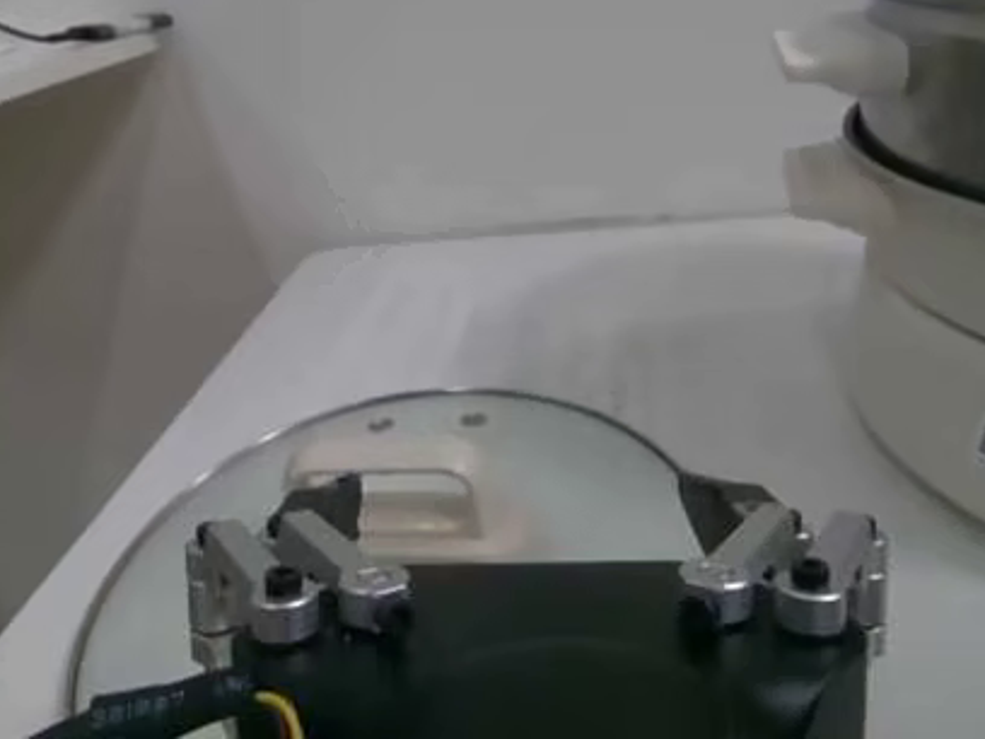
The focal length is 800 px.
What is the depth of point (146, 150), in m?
0.727
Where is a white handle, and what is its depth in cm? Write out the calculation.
Location: (841, 51)
Edge pixels: (778, 54), (906, 54)
Size in pixels = 906 - 778 = 128 px
Actual size ≈ 4.8 cm
Depth = focal length * actual size / size in pixels = 800 * 4.8 / 128 = 30.0 cm
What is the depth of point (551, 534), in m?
0.366
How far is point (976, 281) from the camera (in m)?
0.291
